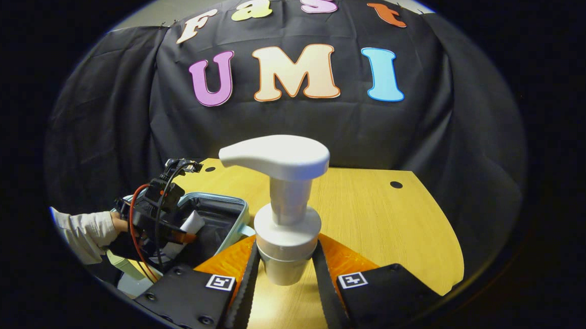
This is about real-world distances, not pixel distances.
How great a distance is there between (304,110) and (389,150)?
470mm

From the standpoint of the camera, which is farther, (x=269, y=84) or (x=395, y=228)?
(x=269, y=84)

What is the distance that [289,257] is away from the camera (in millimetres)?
94

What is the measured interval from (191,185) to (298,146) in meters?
0.725

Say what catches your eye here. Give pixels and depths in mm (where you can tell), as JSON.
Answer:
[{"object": "yellow wood-grain table", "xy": [391, 221], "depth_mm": 416}, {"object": "creased black cloth wall", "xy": [113, 109]}, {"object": "pump bottle", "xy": [285, 231], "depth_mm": 94}]

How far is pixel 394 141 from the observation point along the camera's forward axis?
2.232 ft

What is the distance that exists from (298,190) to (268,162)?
23 mm

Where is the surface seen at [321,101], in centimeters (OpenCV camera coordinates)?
(13.0, -31.9, 66.7)

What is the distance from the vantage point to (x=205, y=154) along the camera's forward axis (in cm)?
86.8

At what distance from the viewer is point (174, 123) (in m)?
0.789

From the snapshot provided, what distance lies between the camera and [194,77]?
65.9 cm

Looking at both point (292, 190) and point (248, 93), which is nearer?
point (292, 190)

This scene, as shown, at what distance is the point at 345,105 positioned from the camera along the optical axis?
25.99 inches

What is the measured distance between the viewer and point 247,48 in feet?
1.907

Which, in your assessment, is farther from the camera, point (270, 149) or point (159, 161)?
point (159, 161)

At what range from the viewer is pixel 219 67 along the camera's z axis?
62.7cm

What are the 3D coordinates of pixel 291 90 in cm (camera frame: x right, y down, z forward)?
(-0.2, -38.0, 66.2)

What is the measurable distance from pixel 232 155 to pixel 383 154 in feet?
2.639
